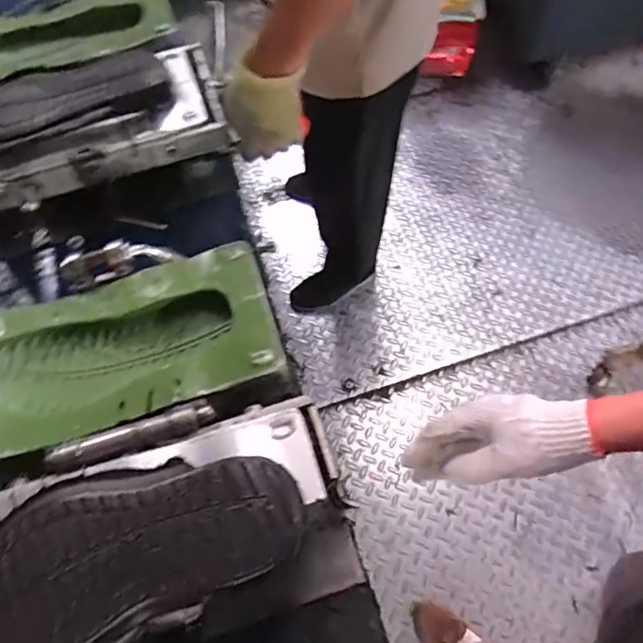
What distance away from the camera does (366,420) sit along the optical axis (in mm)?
1308

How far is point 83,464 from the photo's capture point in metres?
0.50

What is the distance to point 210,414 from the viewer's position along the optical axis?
0.53 m

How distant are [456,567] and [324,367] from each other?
0.53 metres

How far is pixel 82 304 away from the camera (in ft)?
1.95

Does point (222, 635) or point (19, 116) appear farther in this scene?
point (19, 116)

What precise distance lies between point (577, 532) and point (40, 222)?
4.022ft

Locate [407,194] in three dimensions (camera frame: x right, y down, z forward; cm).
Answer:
(26.4, -39.2, 163.0)

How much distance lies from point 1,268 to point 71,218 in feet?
0.42

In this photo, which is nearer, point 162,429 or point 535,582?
point 162,429

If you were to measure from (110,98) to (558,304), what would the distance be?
1.20 metres

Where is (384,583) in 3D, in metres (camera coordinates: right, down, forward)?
(0.131, 0.548, 1.167)

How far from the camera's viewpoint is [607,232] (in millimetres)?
1538

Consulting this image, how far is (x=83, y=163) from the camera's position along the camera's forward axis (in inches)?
27.37

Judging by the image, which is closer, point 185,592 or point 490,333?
point 185,592

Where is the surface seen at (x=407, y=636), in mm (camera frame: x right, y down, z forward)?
(173, 634, 1131)

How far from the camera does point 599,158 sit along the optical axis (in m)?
1.69

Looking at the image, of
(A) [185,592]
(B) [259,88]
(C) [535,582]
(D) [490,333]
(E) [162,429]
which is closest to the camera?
(A) [185,592]

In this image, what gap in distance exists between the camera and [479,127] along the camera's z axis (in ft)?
5.68

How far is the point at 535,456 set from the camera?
1.340 feet

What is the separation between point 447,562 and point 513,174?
1.11m

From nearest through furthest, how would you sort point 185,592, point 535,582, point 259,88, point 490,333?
point 185,592, point 259,88, point 535,582, point 490,333

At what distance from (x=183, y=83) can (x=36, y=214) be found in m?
0.32
